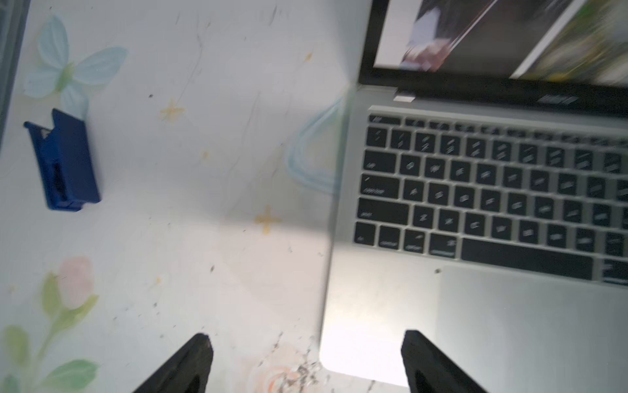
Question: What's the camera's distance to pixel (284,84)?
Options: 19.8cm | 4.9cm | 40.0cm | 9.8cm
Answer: 19.8cm

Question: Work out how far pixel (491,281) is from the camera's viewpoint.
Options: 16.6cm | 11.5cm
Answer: 16.6cm

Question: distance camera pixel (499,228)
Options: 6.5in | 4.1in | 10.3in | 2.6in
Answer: 6.5in

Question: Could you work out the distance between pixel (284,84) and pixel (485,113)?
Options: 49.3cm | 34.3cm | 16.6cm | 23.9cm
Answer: 16.6cm

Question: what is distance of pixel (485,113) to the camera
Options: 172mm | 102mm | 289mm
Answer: 172mm

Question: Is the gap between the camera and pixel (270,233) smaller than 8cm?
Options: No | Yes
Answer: No

